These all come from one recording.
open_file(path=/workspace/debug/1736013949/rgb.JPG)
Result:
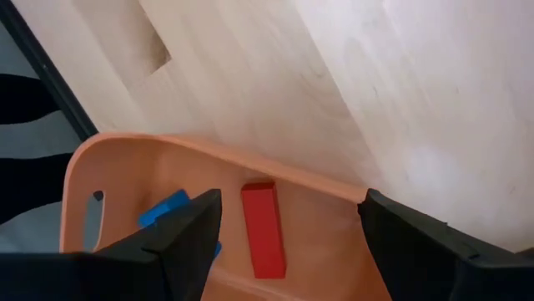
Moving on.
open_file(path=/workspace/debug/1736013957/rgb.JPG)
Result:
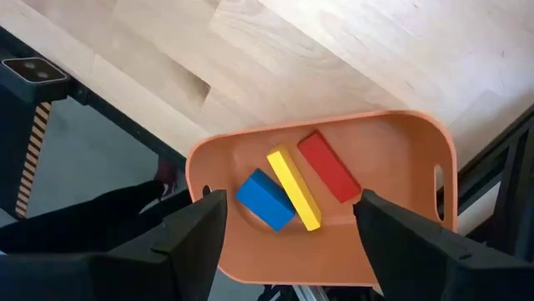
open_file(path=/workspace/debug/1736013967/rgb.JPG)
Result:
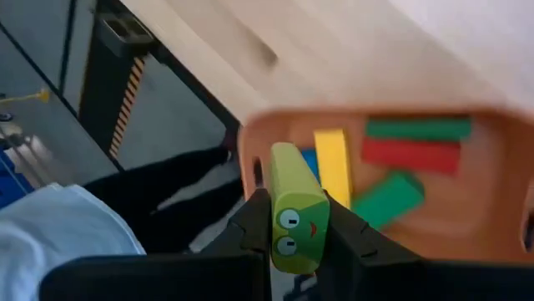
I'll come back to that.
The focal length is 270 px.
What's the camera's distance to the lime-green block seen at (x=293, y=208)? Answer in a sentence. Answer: From the viewpoint of this photo, the lime-green block seen at (x=293, y=208) is 75 millimeters away.
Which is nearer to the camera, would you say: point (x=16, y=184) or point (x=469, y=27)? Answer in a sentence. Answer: Looking at point (x=16, y=184) and point (x=469, y=27), the camera sits closer to point (x=469, y=27).
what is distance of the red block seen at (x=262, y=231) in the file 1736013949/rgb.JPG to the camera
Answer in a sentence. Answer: The distance from the camera to the red block seen at (x=262, y=231) in the file 1736013949/rgb.JPG is 206 millimeters.
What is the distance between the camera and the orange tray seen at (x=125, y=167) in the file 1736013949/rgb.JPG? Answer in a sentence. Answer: The estimated depth of the orange tray seen at (x=125, y=167) in the file 1736013949/rgb.JPG from the camera is 183 millimeters.
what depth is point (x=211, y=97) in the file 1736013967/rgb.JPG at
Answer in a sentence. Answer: Point (x=211, y=97) in the file 1736013967/rgb.JPG is at a depth of 338 millimeters.
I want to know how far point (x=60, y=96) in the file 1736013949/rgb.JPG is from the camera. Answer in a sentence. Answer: Point (x=60, y=96) in the file 1736013949/rgb.JPG is at a depth of 229 millimeters.
